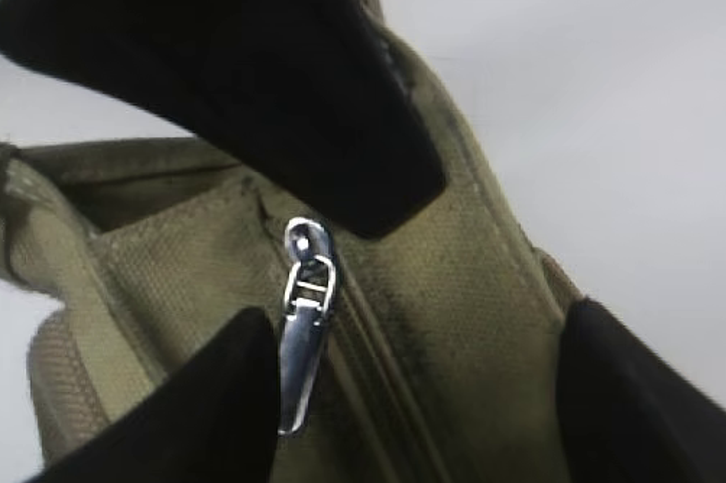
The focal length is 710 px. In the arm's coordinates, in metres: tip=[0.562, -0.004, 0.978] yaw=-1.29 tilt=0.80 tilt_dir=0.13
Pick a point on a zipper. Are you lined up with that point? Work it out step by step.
Zipper: at (389, 402)
Where the gripper would land if lowered vertically: (404, 381)
Offset right in the picture ≈ -0.002 m
Offset up in the picture ≈ -0.005 m
Picture right, in the arm's axes = (cos(yaw), sin(yaw)) = (cos(-1.29), sin(-1.29)) = (0.277, -0.961)
Picture up, in the arm's axes = (-sin(yaw), cos(yaw)) = (0.961, 0.277)
Move = offset right × picture right + offset up × picture up = -0.002 × (0.277, -0.961) + (-0.005) × (0.961, 0.277) = (-0.005, 0.001) m
New position = tip + move = (0.562, -0.004) + (-0.005, 0.001) = (0.557, -0.003) m
Distance to move = √((-0.005)² + 0.001²) = 0.005 m
Lined up (within 0.02 m)? 0.005 < 0.02, so yes
